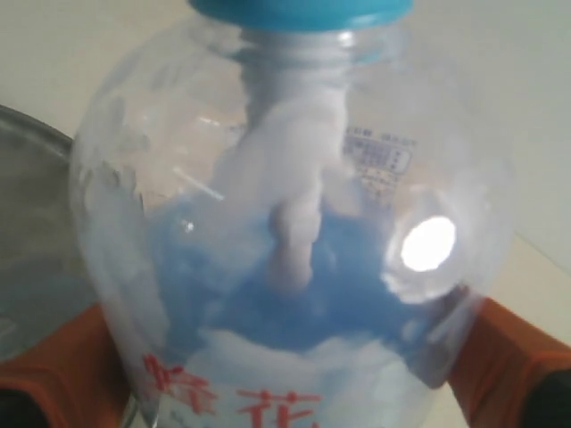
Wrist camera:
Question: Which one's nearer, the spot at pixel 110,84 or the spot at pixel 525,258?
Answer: The spot at pixel 110,84

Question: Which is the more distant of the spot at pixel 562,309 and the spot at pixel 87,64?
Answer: The spot at pixel 562,309

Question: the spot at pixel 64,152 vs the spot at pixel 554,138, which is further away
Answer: The spot at pixel 554,138

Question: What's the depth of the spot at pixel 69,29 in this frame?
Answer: 38.2 cm

